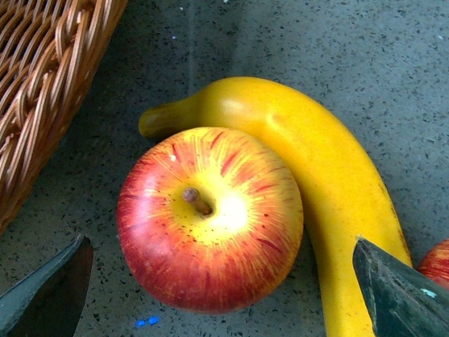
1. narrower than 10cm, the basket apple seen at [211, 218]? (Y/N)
Y
